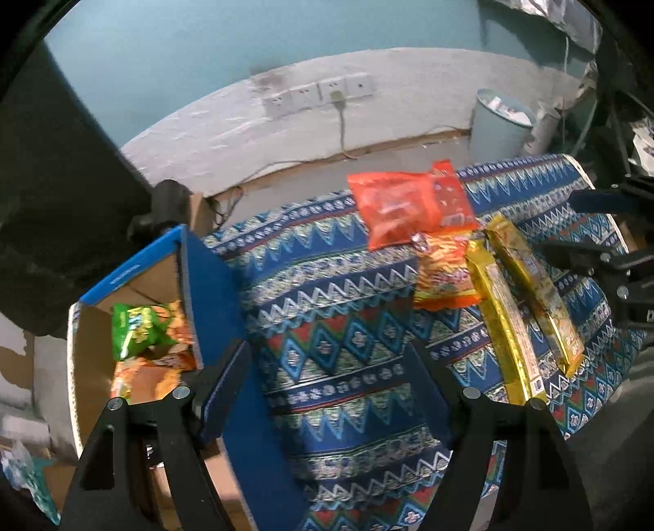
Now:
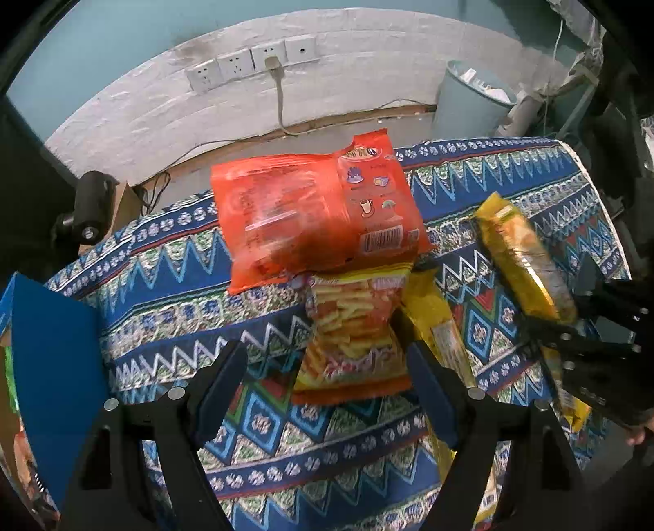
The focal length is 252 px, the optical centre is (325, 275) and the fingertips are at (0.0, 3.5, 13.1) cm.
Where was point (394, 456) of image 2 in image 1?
[471, 356]
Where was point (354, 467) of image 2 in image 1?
[448, 363]
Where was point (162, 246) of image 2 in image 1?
[313, 222]
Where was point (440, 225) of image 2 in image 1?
[483, 217]
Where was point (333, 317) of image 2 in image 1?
[438, 252]
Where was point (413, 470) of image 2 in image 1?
[484, 369]
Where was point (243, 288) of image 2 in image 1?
[376, 247]
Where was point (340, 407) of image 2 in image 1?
[437, 319]
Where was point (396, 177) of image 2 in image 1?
[458, 187]
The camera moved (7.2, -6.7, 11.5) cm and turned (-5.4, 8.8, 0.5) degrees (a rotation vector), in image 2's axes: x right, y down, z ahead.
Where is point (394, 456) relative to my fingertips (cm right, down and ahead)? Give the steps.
Match in image 1: (471, 356)
Lens distortion: too large to triangulate
Depth ≈ 14.2 cm
Right of the camera ≈ 5.0 cm
Down from the camera ≈ 13.1 cm
Offset = (right, down, depth) - fingertips = (5.0, 13.1, 14.2) - (0.0, 3.5, 13.1) = (5.0, 9.6, 1.1) cm
Between the fingers? no
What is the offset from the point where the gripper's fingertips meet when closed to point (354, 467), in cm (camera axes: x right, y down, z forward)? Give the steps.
Match in image 1: (448, 363)
Lens distortion: too large to triangulate
Depth ≈ 13.9 cm
Right of the camera ≈ 2.1 cm
Down from the camera ≈ 13.6 cm
Offset = (right, down, depth) - fingertips = (2.1, 13.6, 13.9) - (0.0, 3.5, 13.1) = (2.1, 10.1, 0.8) cm
Between the fingers? no
